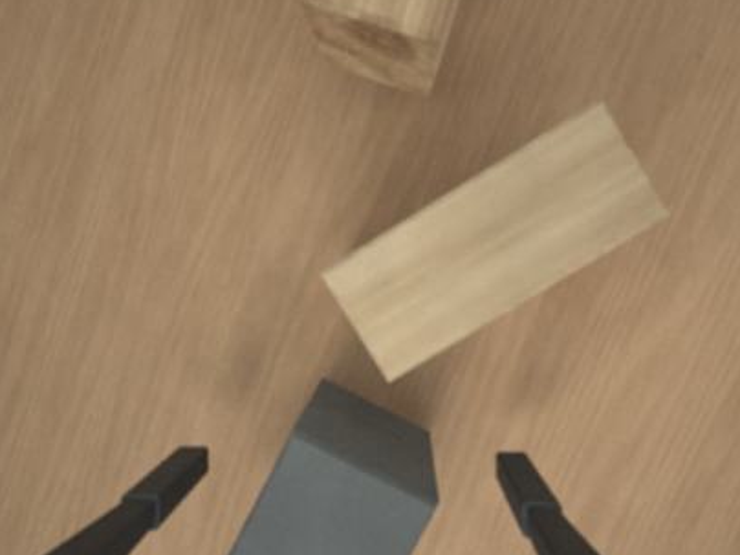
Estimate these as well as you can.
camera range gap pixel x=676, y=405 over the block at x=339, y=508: 2.7 centimeters
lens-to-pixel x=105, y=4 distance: 12.3 centimeters
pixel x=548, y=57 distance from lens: 11.5 centimeters
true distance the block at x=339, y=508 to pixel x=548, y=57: 12.8 centimeters
